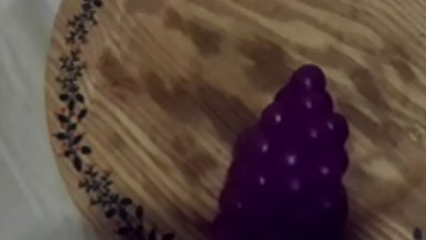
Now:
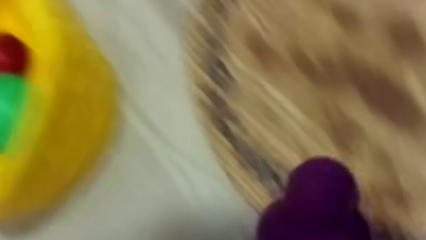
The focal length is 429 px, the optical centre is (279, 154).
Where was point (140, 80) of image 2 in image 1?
[6, 102]
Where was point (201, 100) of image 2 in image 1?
[57, 125]
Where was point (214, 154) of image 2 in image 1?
[68, 182]
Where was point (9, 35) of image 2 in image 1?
out of view
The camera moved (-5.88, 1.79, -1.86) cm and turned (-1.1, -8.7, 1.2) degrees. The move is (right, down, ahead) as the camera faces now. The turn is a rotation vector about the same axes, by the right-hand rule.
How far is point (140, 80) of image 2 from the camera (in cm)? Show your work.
Match in image 1: (6, 102)
Lens distortion: too large to triangulate
Depth by eye ≈ 33.8 cm
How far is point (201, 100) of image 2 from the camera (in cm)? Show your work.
Match in image 1: (57, 125)
Lens distortion: too large to triangulate
Depth by eye ≈ 32.2 cm
